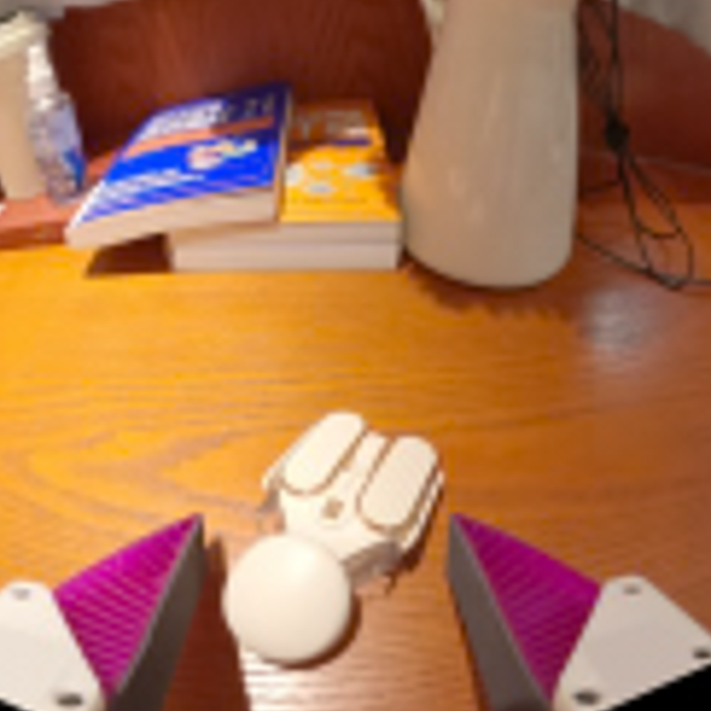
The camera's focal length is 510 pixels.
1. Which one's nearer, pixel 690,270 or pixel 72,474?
Pixel 72,474
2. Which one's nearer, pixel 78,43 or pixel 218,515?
Pixel 218,515
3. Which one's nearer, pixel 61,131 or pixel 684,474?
Pixel 684,474
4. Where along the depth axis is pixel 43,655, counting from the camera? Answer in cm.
~7.1 cm
